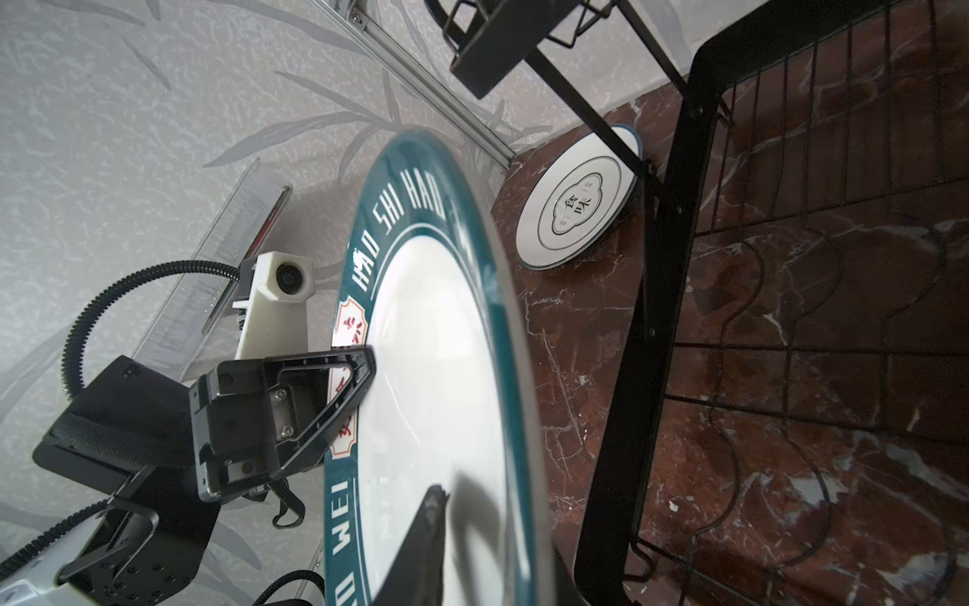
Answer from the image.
So is the teal-rimmed white plate at column 405, row 425 left of the fingers, or right of them? Answer: Left
Estimate how far the dish rack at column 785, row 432 sits to the left or right of the gripper tips. Answer: Right: 0.187 m
how far till the fingertips are even with the dish rack Answer: 0.090 m
How far away from the viewer does the teal-rimmed white plate at column 405, row 425 sit? Answer: 0.149 m
